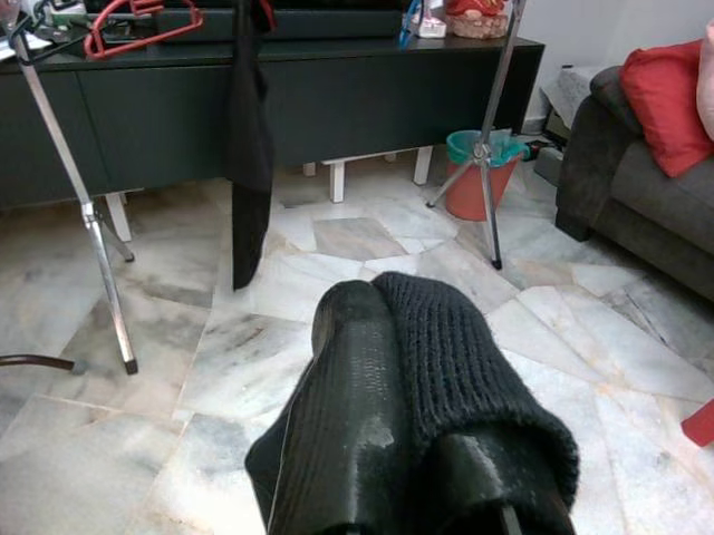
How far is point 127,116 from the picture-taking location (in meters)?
1.056

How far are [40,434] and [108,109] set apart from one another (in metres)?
0.706

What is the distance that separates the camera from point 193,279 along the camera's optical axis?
4.008 feet

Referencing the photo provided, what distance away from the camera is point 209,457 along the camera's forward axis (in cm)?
85.2

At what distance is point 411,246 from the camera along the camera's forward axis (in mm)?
1398

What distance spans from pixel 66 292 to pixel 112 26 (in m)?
0.693

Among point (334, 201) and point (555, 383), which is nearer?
point (555, 383)

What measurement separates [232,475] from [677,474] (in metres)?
0.856

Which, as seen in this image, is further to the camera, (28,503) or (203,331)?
(203,331)

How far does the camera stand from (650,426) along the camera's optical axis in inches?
37.33

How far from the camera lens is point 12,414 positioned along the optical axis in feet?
2.894

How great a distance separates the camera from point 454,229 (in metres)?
1.481

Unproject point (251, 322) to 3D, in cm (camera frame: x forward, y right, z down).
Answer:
(112.2, -27.0, 13.4)

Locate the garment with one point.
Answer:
(469, 369)

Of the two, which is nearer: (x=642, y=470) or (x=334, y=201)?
(x=642, y=470)

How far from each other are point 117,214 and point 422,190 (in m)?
1.012

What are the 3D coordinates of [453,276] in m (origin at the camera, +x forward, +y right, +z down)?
(1.287, 0.266, 0.023)

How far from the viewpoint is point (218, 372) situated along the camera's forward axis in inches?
39.44
